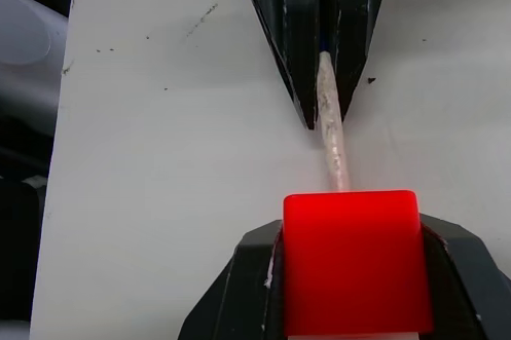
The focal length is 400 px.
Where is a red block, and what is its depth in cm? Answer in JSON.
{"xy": [355, 280], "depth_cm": 7.9}
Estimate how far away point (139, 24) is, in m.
0.13
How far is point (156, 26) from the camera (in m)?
0.12
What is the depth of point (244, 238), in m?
0.08
